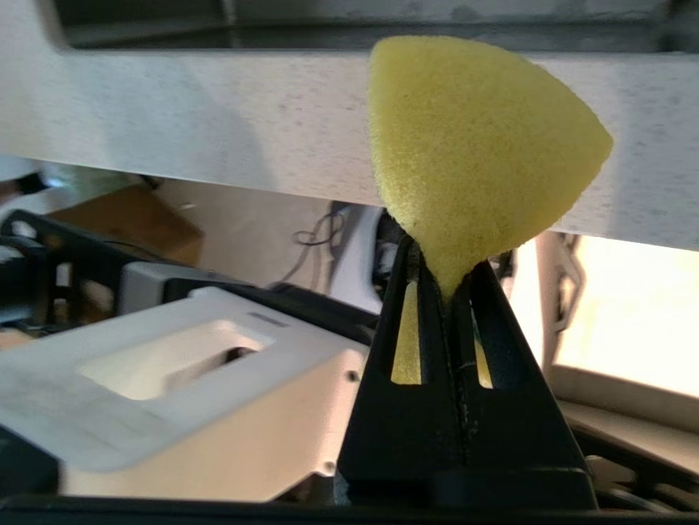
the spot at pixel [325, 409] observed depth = 410 mm
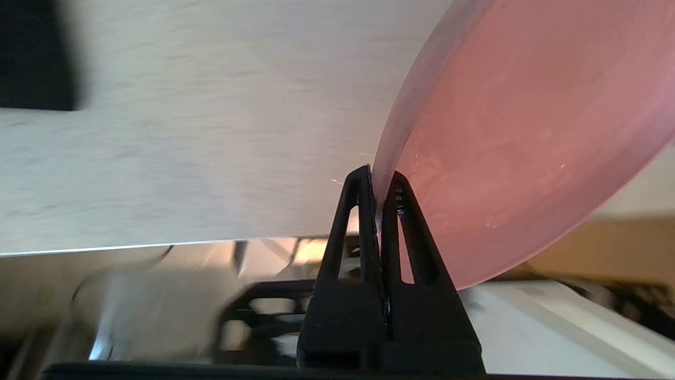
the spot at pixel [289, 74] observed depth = 226 mm
